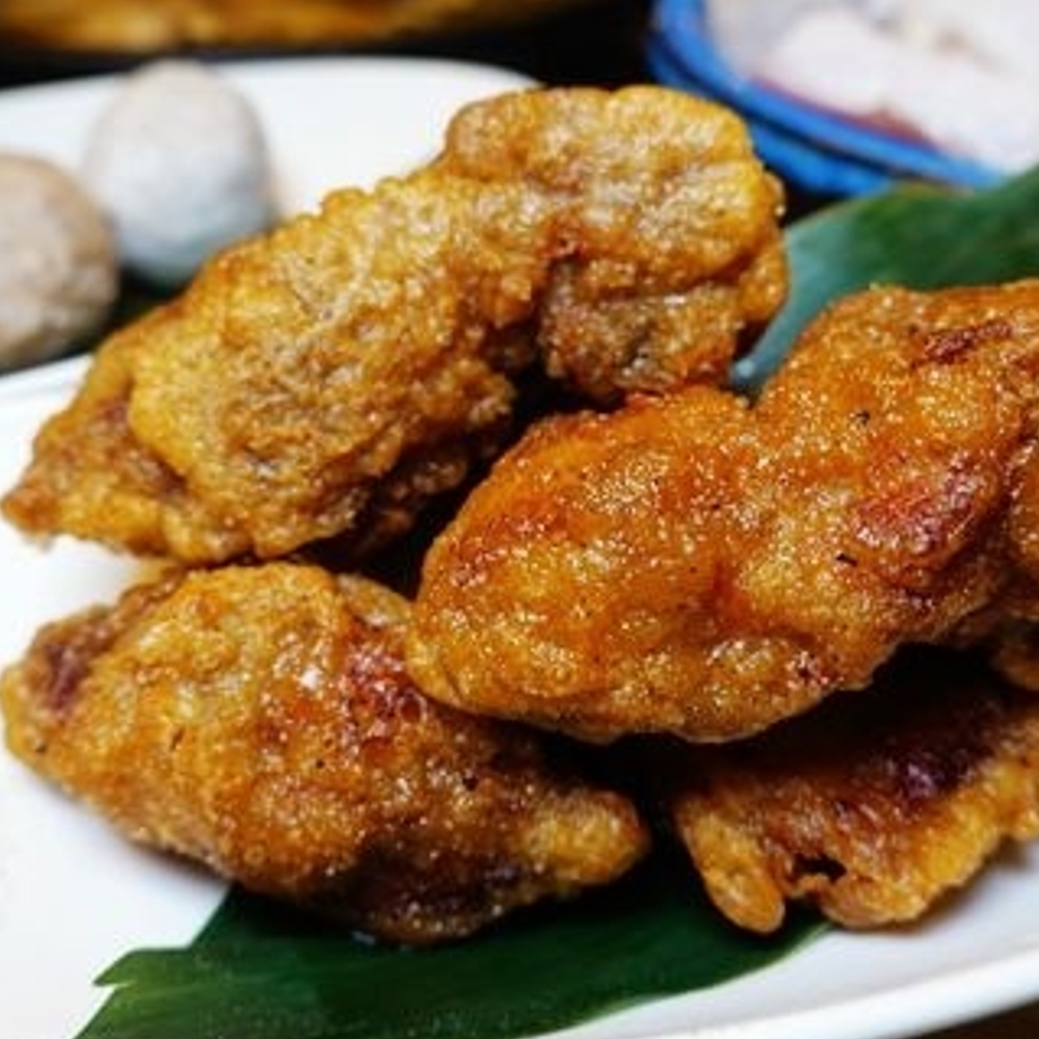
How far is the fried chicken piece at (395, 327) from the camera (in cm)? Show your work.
Endpoints: (14, 525), (762, 163)
True size ≈ 12.1 cm
Apparent size = √((762 − 14)² + (525 − 163)²) = 831 px
Focal length ≈ 1410 px
Distance from the camera = focal length × true size ÷ apparent size = 1410 × 12.1 ÷ 831 = 20.5 cm
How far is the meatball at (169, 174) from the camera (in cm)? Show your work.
Endpoints: (136, 72), (221, 252)
True size ≈ 4.1 cm
Apparent size = √((221 − 136)² + (252 − 72)²) = 199 px
Distance from the camera = focal length × true size ÷ apparent size = 1410 × 4.1 ÷ 199 = 29.1 cm
